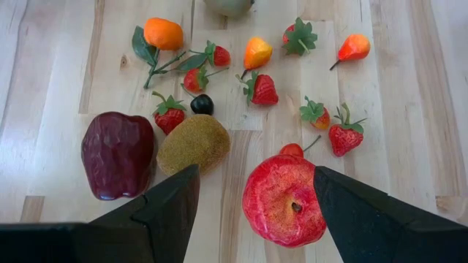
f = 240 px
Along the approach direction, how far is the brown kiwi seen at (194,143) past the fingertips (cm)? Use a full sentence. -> Ignoring sideways offset, the brown kiwi seen at (194,143) is ahead of the fingertips along the approach axis by 10 cm.
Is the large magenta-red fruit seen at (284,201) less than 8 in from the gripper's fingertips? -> yes
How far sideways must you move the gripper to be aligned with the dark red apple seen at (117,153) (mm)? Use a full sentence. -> The lateral offset of the dark red apple seen at (117,153) from the gripper fingertips is 115 mm left.
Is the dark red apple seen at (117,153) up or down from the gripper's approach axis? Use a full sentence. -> In the gripper frame, pointing straight at the dark red apple seen at (117,153) requires the gripper to move down.
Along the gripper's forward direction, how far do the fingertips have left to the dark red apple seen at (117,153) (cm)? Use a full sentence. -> Only counting the approach direction, the dark red apple seen at (117,153) is forward of the fingertip plane by 9 cm.
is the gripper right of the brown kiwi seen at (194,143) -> yes
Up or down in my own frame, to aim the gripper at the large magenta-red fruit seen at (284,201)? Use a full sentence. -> In gripper coordinates, pointing straight at the large magenta-red fruit seen at (284,201) requires the gripper to move down.
